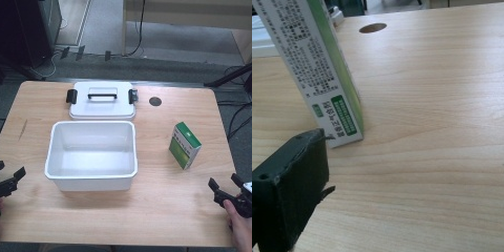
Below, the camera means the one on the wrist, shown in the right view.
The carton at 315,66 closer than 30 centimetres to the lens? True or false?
true
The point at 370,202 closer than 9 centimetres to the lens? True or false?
false
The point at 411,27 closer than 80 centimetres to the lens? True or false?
true
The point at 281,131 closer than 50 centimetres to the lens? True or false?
true
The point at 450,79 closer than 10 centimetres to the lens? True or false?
false
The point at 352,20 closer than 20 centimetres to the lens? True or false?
false
